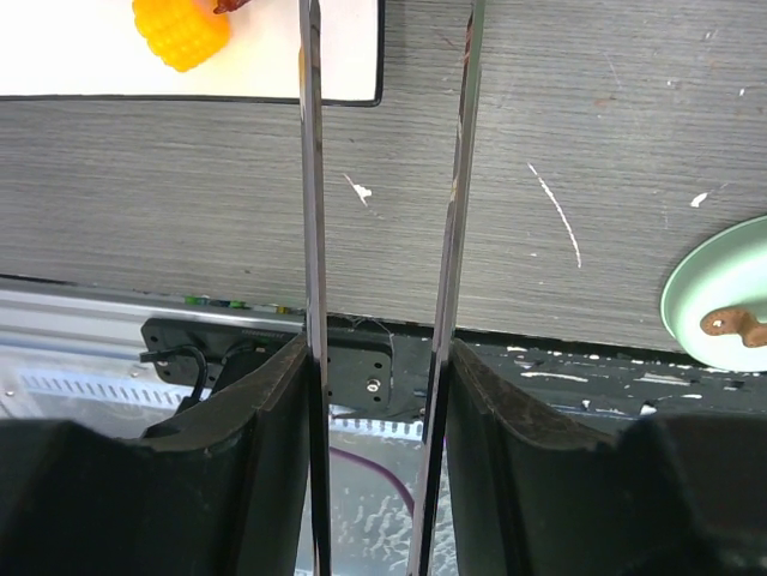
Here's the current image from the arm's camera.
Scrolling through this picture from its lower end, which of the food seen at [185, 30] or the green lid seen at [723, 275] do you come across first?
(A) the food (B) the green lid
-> (B)
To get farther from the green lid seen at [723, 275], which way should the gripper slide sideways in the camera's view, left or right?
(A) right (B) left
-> (B)
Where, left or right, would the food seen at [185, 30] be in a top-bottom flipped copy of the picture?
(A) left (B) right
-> (A)
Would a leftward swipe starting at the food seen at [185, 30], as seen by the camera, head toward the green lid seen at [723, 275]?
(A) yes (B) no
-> (B)
